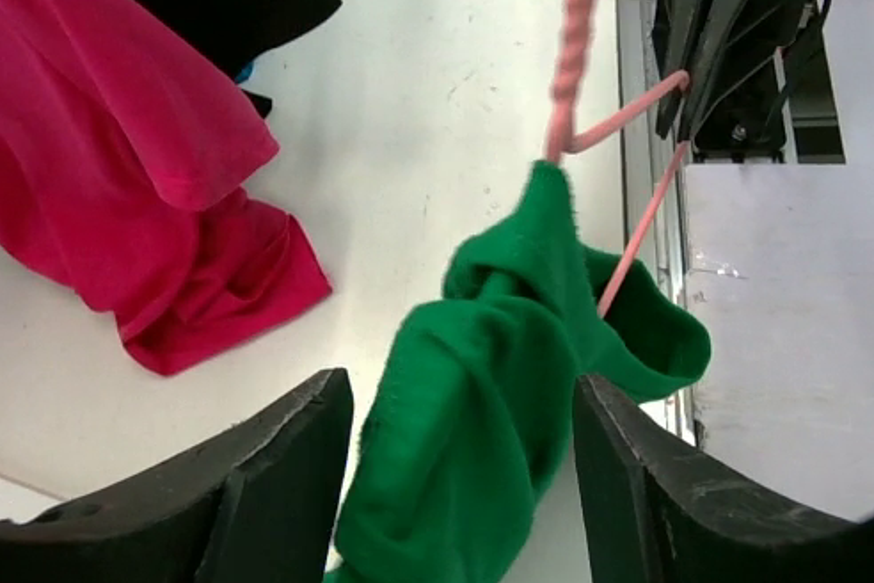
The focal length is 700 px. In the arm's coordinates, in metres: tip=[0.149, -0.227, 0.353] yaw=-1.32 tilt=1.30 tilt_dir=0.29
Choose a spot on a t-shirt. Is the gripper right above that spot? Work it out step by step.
T-shirt: pixel (462, 482)
Where the gripper would land: (459, 388)
Error right in the image ≈ -0.002 m
Error up in the image ≈ -0.018 m
Image right, in the arm's axes = (cos(yaw), sin(yaw)) = (cos(-1.32), sin(-1.32)) = (0.248, -0.969)
Image up, in the arm's axes = (-sin(yaw), cos(yaw)) = (0.969, 0.248)
Move = error right · image right + error up · image up = -0.002 · (0.248, -0.969) + (-0.018) · (0.969, 0.248) = (-0.018, -0.003) m
Target = tip + move = (0.149, -0.227) + (-0.018, -0.003) = (0.131, -0.230) m
Distance to move = √((-0.018)² + (-0.003)²) = 0.018 m
Lined up (within 0.02 m)? 0.018 < 0.02, so yes
